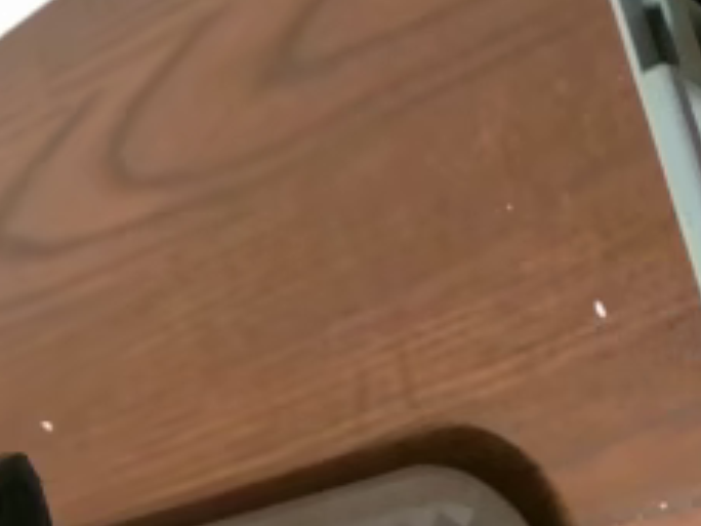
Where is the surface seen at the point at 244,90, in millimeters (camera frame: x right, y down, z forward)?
(-46, -78, 459)

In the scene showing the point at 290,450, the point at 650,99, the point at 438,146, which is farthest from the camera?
the point at 290,450

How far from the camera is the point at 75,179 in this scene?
52.2cm

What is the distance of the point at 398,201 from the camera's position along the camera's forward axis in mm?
406

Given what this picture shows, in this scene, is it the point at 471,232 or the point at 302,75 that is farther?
the point at 302,75

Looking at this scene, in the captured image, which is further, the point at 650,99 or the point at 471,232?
the point at 471,232

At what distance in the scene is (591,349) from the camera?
13.90 inches

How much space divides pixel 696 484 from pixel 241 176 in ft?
0.776

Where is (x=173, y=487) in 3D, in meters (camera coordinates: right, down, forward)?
(-0.075, 0.098, 0.468)

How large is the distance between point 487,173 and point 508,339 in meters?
0.064

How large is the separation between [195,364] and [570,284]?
7.27 inches

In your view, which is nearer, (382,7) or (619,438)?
(619,438)

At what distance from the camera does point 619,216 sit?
34.9cm

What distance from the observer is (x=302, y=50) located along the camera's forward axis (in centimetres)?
44.1

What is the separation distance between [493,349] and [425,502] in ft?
0.207

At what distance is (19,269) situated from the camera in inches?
21.27

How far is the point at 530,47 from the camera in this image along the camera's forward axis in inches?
14.71

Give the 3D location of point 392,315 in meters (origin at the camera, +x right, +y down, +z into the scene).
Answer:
(0.018, 0.020, 0.405)

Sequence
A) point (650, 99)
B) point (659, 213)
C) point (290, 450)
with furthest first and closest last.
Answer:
point (290, 450), point (659, 213), point (650, 99)

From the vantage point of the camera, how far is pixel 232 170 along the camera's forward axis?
45.9cm

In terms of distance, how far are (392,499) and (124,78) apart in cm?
24.7

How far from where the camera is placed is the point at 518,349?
1.215ft

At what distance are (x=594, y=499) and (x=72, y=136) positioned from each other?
0.320 meters
